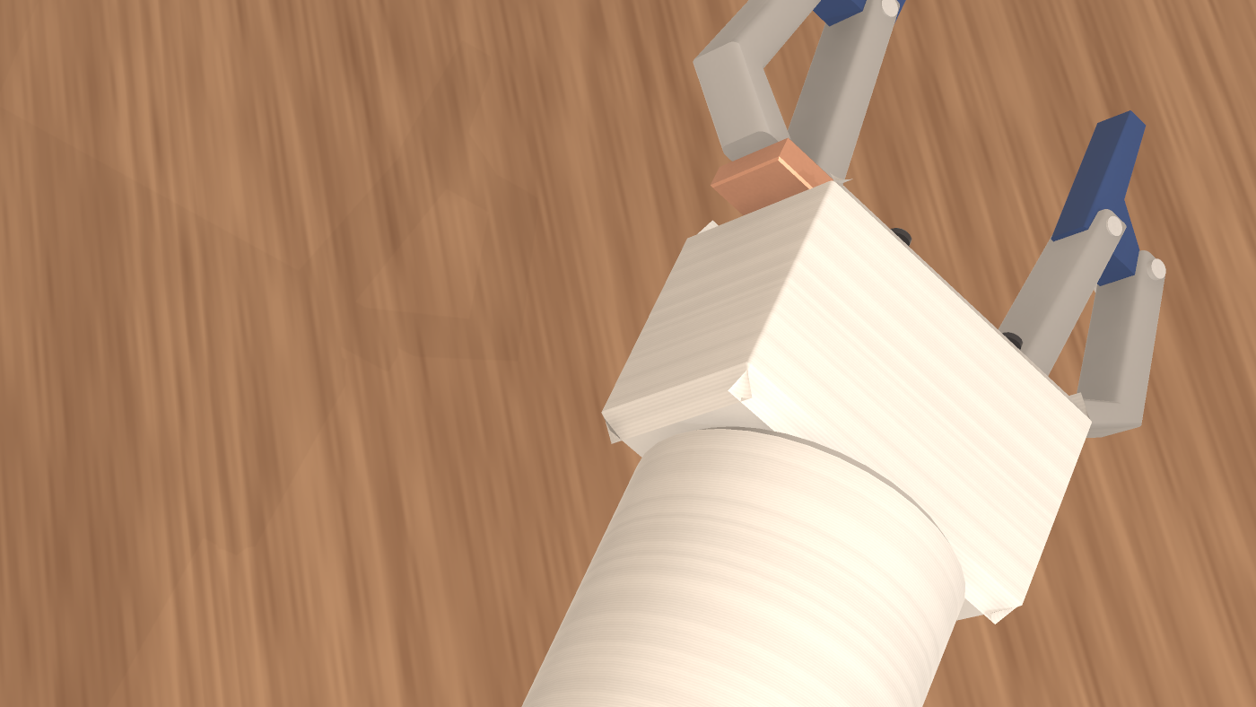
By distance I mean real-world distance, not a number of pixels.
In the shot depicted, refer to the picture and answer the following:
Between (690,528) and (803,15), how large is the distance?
0.389ft

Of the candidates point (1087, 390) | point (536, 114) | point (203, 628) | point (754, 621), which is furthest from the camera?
point (536, 114)

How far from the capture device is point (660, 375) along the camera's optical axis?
1.888 feet

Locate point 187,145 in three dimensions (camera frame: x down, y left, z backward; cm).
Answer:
(-6.3, 13.4, -90.2)

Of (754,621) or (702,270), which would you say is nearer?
(754,621)

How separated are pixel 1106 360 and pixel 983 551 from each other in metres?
0.08

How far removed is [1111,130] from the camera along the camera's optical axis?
662mm

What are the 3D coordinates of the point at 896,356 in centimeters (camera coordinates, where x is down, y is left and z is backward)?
(0.1, -5.2, -57.4)

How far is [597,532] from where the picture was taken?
826mm

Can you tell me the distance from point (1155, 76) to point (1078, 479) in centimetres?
15.0

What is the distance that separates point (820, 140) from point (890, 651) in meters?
0.11

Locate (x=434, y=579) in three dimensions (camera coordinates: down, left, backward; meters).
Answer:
(0.062, 0.053, -0.817)

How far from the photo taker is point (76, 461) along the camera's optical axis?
2.751 ft

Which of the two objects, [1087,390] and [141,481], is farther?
[141,481]

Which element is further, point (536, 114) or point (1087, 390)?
point (536, 114)

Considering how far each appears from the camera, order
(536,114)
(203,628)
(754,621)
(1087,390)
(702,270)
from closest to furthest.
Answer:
(754,621) → (702,270) → (1087,390) → (203,628) → (536,114)

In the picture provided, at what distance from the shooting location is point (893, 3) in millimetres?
617

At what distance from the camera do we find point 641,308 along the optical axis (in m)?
0.87

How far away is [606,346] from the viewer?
2.824 feet

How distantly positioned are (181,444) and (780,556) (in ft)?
1.12

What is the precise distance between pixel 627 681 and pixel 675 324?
3.46 inches

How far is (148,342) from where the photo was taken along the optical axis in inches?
33.91

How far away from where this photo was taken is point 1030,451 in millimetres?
591
